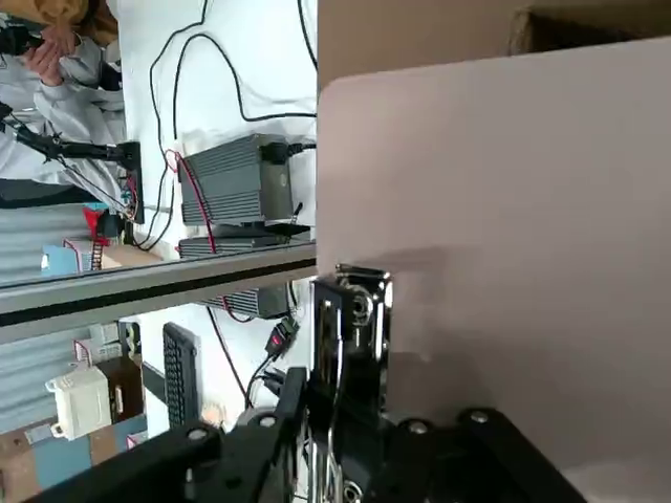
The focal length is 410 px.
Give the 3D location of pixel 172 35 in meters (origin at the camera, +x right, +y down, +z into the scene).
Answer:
(-0.322, -0.435, 0.788)

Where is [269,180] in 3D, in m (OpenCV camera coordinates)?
(-0.095, -0.107, 0.571)

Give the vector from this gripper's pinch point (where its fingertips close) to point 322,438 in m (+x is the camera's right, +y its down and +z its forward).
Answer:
(0.004, 0.003, -0.037)

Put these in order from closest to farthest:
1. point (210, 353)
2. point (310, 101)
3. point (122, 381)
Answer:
point (310, 101)
point (210, 353)
point (122, 381)

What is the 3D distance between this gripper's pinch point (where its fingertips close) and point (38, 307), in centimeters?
27.2

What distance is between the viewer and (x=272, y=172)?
573 mm

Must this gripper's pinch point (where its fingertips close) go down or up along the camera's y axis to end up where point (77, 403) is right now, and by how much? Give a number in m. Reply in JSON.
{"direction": "down", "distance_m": 0.857}

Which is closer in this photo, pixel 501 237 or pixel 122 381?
pixel 501 237

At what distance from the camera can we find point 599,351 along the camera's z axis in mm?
104

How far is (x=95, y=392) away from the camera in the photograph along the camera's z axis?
2.562 meters

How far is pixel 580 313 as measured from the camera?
0.105 meters

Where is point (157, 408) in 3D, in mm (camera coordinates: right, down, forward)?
(-489, 411, 1101)

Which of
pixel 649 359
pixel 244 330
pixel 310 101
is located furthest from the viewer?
pixel 244 330

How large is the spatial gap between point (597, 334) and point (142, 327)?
118.2cm

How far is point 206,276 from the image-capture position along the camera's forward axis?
16.25 inches

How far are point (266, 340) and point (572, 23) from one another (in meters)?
0.622

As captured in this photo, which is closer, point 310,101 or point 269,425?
point 269,425

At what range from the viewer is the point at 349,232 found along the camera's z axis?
13.0cm

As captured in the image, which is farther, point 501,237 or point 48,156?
point 48,156

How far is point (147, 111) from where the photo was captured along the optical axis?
909mm

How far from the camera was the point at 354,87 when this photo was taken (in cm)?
12.3

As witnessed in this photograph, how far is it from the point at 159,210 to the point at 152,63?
12.32 inches

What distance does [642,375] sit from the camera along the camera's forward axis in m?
0.102

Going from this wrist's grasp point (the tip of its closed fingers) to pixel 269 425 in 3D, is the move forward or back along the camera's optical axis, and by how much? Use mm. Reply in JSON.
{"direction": "back", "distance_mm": 49}

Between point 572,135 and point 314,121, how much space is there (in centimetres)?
48.6
